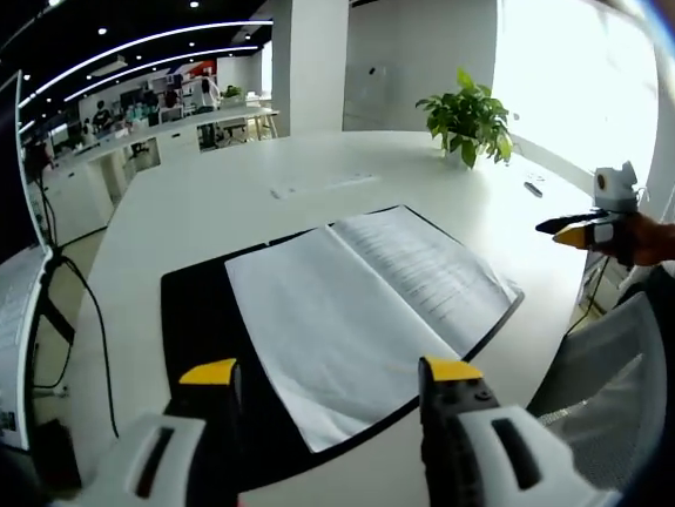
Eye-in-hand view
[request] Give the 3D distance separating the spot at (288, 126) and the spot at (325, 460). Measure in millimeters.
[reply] about 2999 millimeters
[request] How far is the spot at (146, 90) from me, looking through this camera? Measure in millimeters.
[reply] about 3173 millimeters
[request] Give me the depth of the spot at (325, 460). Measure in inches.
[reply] about 6.2 inches
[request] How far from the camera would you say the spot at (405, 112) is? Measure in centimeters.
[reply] about 263.1 centimeters
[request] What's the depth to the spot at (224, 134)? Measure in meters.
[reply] about 3.650 meters
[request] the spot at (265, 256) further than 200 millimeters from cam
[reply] yep
